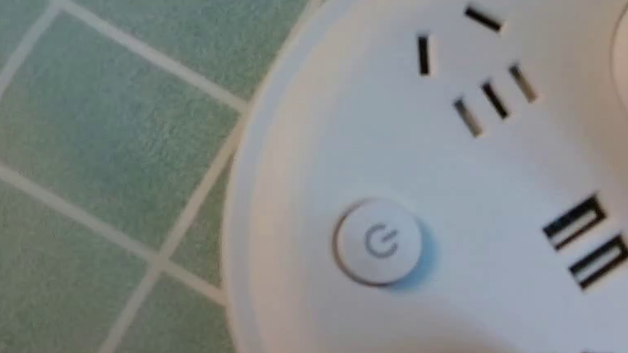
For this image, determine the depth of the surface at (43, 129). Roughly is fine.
158 millimeters

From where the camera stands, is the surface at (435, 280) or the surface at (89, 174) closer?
the surface at (435, 280)

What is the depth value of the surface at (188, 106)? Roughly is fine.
163 millimeters

